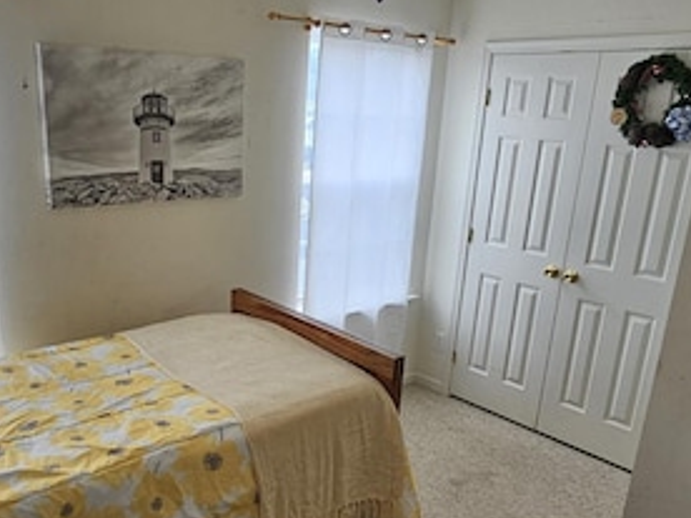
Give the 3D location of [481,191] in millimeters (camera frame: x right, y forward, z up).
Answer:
(746, 3733, 365)

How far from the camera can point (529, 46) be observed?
11.3 feet

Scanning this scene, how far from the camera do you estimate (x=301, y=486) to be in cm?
202

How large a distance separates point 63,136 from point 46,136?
7 centimetres

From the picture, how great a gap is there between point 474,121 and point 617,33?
2.78 ft

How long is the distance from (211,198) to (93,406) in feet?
4.23

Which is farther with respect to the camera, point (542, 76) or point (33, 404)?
point (542, 76)

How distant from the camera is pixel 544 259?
3.48 m

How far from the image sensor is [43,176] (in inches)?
96.1

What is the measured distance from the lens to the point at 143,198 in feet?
9.02

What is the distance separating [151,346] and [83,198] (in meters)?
0.68

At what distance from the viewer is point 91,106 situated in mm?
2513

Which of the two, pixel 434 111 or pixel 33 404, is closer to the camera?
pixel 33 404

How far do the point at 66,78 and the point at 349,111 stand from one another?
1472 mm

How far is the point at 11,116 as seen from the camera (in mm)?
2325

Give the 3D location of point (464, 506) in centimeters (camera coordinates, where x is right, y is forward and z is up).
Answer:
(52, 285, -112)

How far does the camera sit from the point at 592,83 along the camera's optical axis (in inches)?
128

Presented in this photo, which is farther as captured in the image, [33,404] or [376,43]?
[376,43]

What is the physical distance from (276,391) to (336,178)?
1600 millimetres

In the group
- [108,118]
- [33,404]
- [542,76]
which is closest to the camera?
[33,404]

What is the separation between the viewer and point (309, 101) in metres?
3.28

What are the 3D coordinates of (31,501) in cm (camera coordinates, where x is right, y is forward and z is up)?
(-78, 146, -60)

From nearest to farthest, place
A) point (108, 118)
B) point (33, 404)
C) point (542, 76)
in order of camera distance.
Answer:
point (33, 404) → point (108, 118) → point (542, 76)
